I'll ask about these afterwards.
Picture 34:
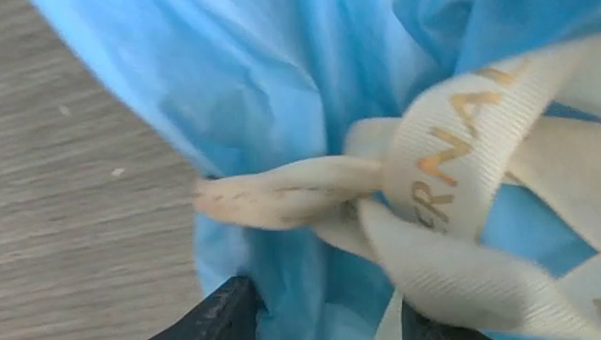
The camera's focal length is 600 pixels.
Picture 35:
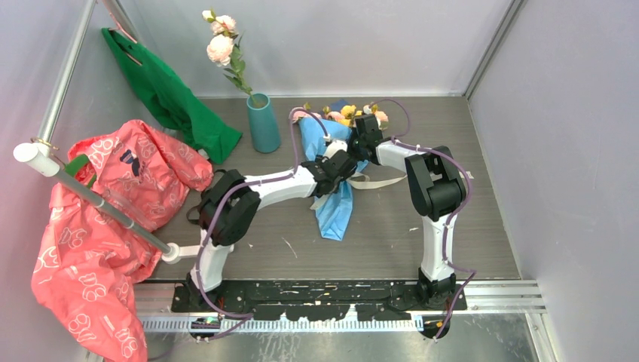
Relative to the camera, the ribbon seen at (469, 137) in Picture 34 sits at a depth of 12.5 cm.
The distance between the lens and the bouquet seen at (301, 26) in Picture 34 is 15.6 cm.
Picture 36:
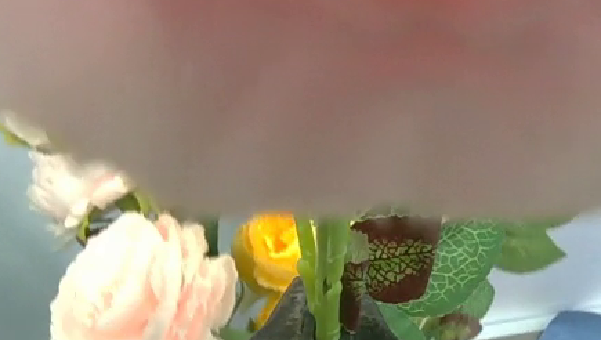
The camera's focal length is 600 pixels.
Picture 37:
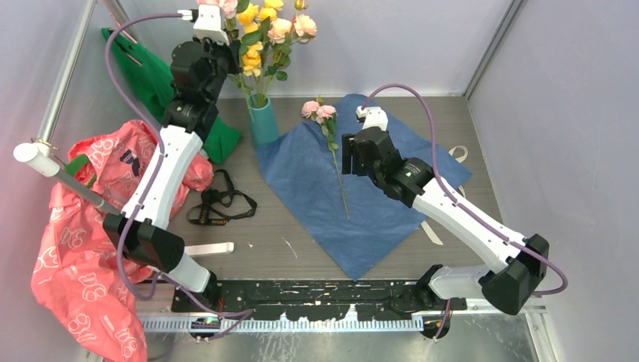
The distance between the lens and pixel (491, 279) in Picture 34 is 11.2 cm.
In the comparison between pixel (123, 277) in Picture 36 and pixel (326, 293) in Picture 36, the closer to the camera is pixel (326, 293) in Picture 36.
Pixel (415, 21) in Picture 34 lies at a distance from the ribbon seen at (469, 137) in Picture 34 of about 4.4 cm.
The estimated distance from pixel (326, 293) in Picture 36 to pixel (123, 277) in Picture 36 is 12.3 cm.
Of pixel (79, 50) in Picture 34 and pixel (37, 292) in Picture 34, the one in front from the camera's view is pixel (79, 50) in Picture 34.
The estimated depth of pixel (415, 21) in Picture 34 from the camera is 15.6 cm.
